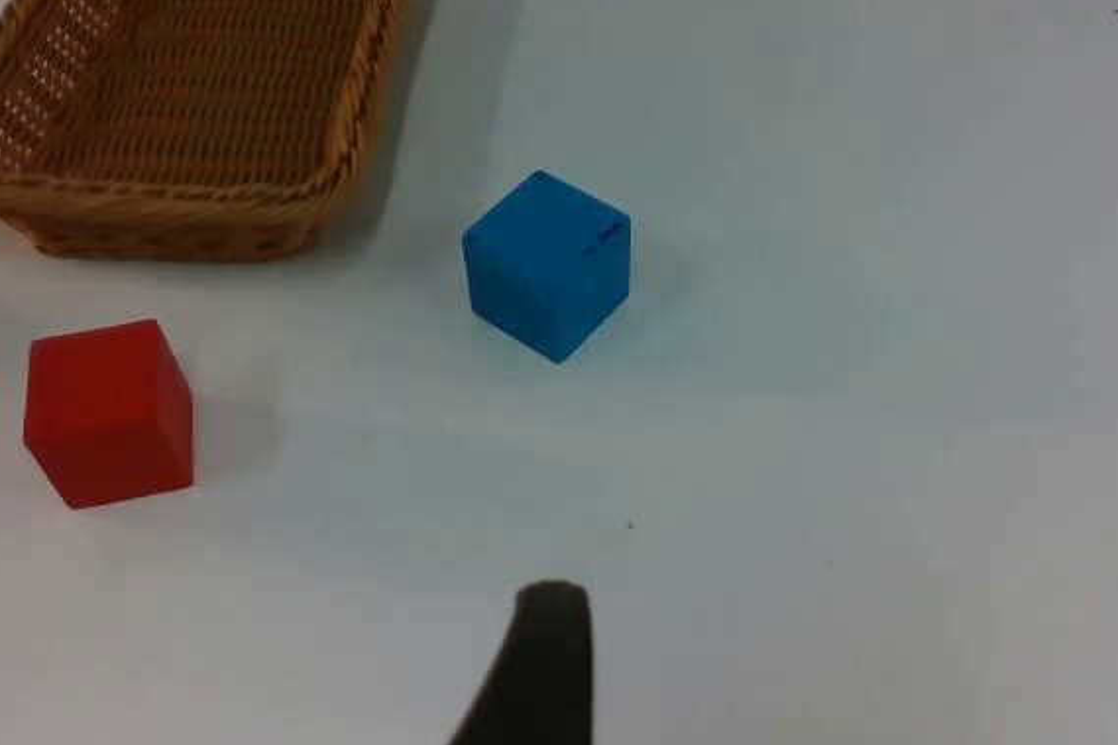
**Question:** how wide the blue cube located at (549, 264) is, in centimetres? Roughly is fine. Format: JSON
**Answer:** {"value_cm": 7}

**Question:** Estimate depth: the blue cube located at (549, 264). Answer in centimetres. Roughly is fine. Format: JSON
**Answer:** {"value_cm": 47}

